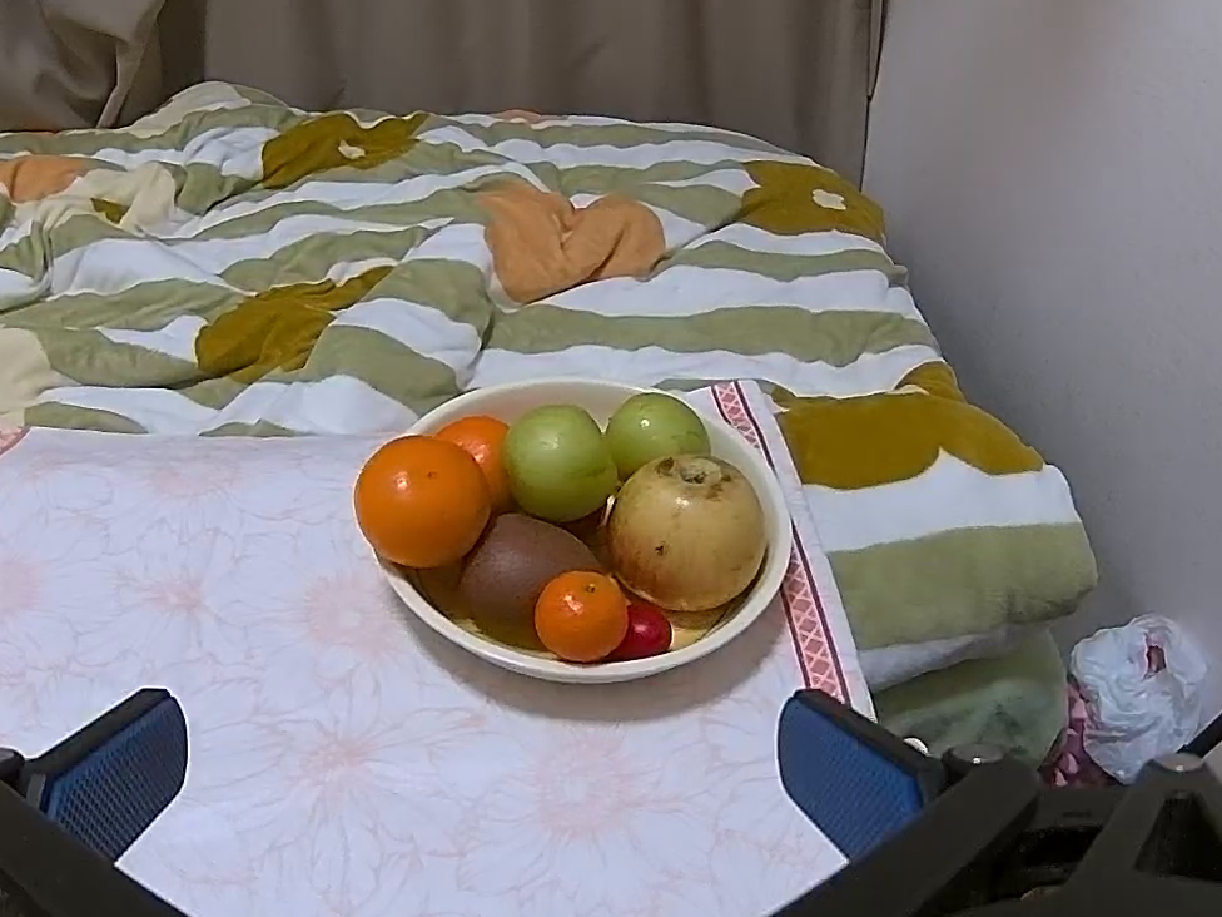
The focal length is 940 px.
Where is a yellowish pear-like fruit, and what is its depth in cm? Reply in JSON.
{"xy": [689, 531], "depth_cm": 38.9}
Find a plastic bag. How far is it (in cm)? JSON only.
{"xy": [1133, 679], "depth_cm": 67.9}
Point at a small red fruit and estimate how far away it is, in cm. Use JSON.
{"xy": [647, 632], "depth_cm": 38.1}
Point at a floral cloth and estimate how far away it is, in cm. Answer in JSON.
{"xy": [213, 610], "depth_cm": 43.6}
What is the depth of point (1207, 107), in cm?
58.6
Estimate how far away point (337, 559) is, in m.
0.461
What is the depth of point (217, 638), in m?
0.424
